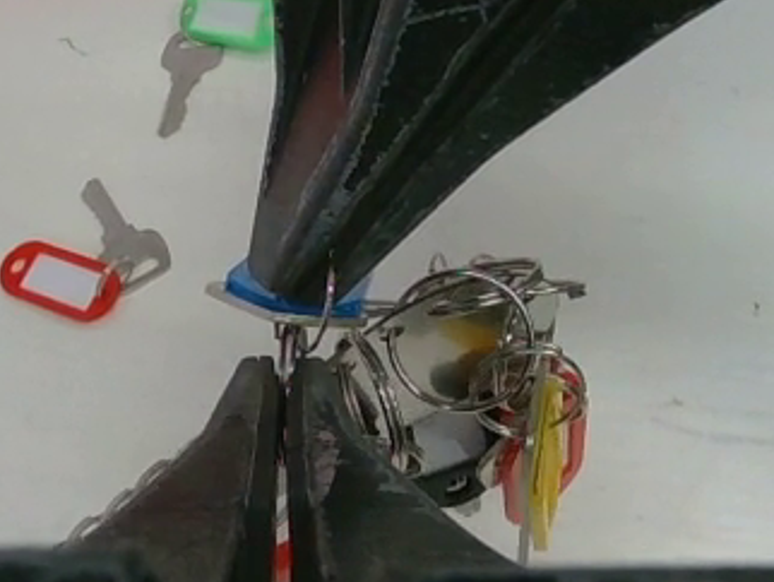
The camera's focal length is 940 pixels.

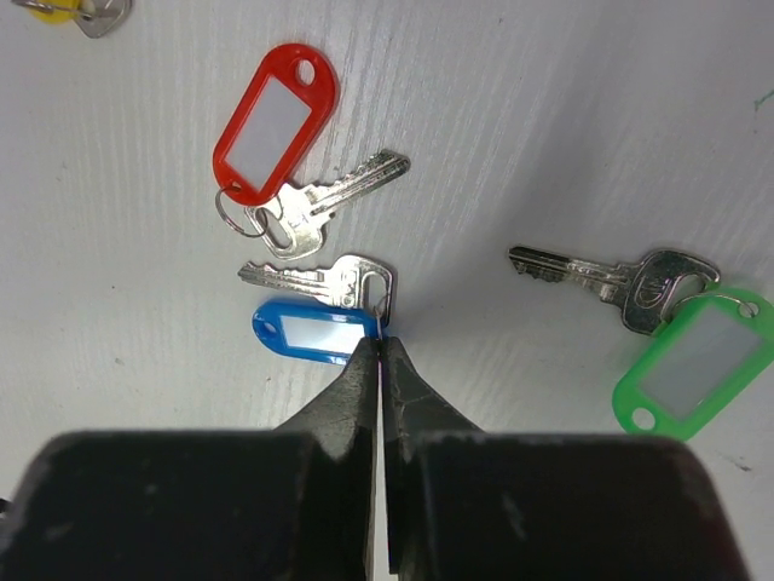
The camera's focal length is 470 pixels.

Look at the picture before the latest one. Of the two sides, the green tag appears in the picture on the left.
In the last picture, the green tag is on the right.
